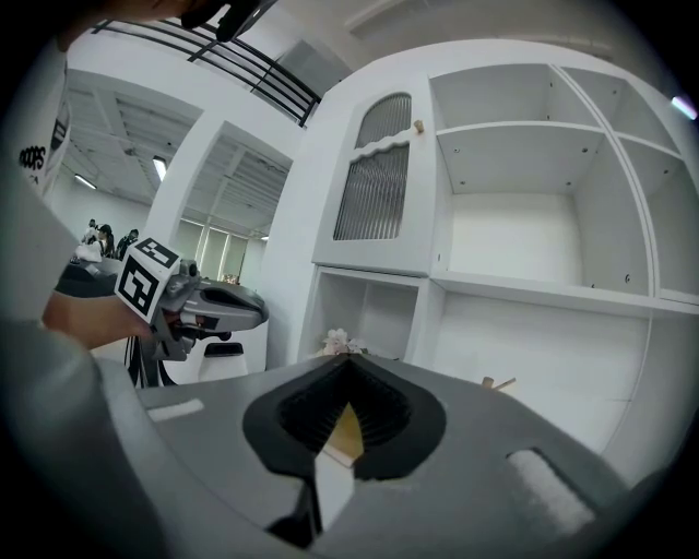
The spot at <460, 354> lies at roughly 38.1 cm from the camera.
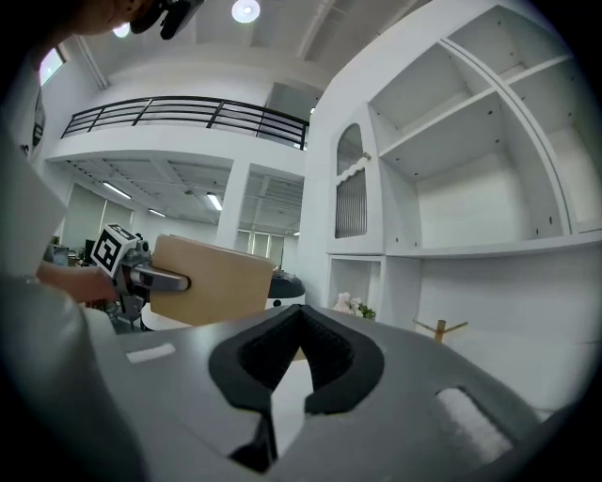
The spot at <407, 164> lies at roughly 38.9 cm from the camera.
